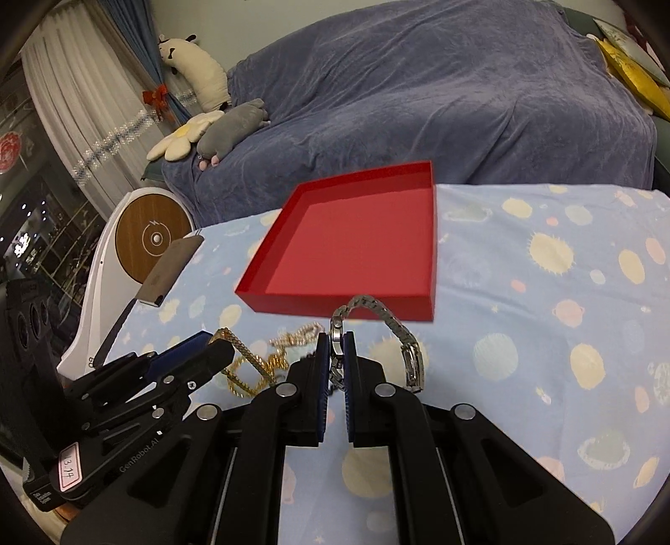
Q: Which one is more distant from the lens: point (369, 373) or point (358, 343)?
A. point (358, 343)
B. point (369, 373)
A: A
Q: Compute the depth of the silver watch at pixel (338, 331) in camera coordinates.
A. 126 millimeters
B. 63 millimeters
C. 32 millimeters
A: A
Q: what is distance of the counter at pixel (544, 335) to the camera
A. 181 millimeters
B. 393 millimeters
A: A
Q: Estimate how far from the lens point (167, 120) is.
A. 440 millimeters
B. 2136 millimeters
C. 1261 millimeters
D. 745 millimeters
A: C
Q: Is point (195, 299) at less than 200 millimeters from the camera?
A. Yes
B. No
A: B
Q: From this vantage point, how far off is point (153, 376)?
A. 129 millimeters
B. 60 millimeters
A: A
